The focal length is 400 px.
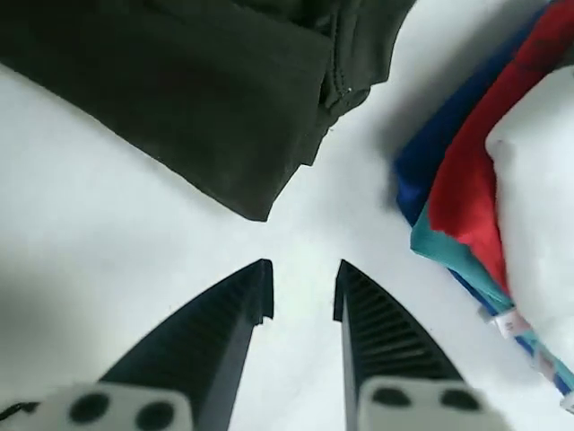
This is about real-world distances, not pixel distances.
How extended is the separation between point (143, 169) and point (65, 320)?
0.079 metres

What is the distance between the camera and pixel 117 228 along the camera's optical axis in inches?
7.38

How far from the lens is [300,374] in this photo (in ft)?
0.708

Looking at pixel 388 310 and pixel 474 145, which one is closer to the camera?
pixel 388 310

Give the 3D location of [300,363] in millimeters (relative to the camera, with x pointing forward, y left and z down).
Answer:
(215, -3, 78)

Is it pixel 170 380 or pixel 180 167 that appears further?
pixel 180 167

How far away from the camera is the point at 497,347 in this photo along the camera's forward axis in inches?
9.23

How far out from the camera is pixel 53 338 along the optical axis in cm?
18.9

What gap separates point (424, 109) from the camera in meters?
0.205

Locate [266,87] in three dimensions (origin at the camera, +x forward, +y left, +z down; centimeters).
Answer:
(18.6, 1.3, -5.9)

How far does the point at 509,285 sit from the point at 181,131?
6.04 inches

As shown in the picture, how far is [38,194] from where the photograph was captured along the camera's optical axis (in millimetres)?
180

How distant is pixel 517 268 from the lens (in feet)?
0.509

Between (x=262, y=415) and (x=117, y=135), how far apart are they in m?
0.158

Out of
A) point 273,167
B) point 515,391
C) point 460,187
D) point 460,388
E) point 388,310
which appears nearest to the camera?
point 460,388

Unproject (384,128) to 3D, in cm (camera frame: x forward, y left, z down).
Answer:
(20.2, -4.4, -4.3)

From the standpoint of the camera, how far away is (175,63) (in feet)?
0.590

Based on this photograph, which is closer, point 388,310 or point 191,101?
point 388,310

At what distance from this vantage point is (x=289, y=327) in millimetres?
210

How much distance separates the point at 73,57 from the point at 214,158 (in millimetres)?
71

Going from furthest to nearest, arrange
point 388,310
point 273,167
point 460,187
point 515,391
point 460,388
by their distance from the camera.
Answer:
point 515,391, point 273,167, point 460,187, point 388,310, point 460,388

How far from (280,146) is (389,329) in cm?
11.4

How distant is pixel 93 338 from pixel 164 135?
0.102m
